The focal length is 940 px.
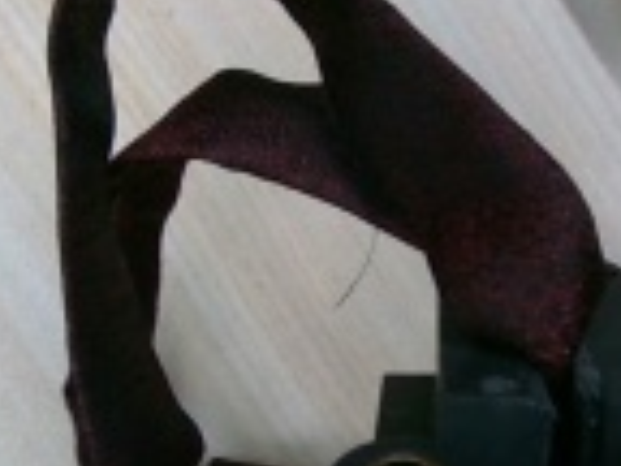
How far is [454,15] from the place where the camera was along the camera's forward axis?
0.185m

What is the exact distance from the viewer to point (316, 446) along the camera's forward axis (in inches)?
6.91

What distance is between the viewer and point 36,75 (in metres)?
0.186

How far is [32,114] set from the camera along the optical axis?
185 millimetres

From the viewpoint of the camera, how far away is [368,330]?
0.584 feet

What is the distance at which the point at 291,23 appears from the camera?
186 mm

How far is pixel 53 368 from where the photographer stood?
0.587ft

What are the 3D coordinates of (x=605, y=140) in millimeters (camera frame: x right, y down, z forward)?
(59, -19, 181)

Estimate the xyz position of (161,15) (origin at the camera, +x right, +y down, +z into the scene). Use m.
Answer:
(-0.028, -0.042, 0.187)

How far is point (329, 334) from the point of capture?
7.01 inches

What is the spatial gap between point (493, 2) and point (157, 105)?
69 mm

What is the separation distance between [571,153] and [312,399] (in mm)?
69

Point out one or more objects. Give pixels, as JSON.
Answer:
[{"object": "dark maroon bow tie", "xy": [394, 157]}]
